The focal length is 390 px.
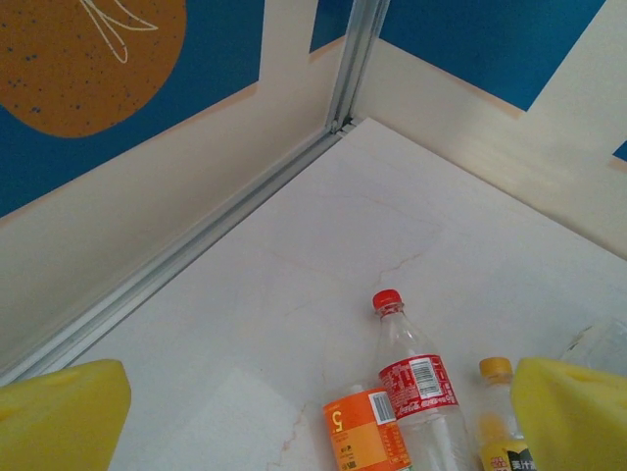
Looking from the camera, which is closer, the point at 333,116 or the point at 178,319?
the point at 178,319

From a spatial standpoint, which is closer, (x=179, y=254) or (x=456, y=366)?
(x=456, y=366)

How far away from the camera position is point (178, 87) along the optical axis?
1.167 feet

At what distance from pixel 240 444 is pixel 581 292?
0.479 metres

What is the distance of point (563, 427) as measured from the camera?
0.248 feet

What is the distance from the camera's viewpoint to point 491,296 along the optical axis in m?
0.488

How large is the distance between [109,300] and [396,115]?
52.2cm

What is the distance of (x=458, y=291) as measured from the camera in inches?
18.98

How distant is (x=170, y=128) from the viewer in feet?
1.240

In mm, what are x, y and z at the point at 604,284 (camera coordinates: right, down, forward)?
(411, 69, 539)

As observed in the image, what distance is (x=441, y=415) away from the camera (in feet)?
1.065

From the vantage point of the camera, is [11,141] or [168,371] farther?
[168,371]

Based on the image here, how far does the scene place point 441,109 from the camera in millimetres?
613

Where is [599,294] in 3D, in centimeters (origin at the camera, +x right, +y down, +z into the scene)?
(39.1, 8.2, 52.3)

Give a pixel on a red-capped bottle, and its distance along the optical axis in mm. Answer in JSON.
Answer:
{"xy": [416, 377], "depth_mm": 339}

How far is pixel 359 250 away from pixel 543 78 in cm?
33.9

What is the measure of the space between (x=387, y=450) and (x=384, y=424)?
0.75 inches

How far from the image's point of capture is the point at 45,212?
1.005 feet
